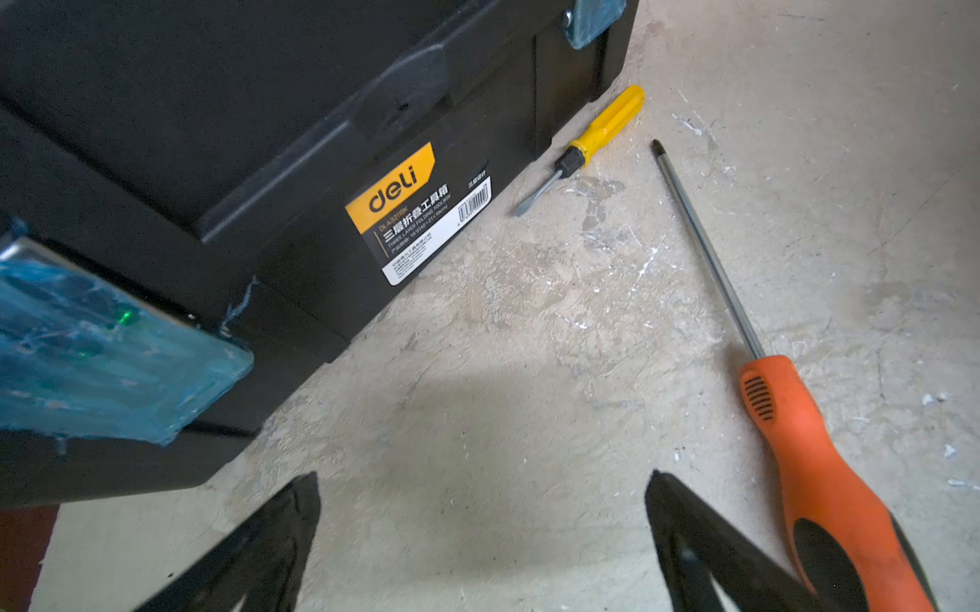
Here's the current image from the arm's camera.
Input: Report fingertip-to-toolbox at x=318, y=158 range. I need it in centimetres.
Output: 11.4 centimetres
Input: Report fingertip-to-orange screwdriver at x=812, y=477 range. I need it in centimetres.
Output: 13.2 centimetres
